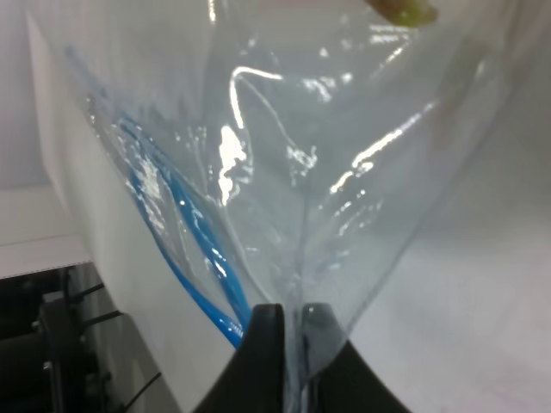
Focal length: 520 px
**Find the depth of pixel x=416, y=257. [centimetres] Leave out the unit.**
16.3

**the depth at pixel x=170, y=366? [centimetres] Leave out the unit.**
39.3

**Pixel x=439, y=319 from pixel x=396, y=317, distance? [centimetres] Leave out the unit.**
1.9

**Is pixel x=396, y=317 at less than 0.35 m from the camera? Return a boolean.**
true

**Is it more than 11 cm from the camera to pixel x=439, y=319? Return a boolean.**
true

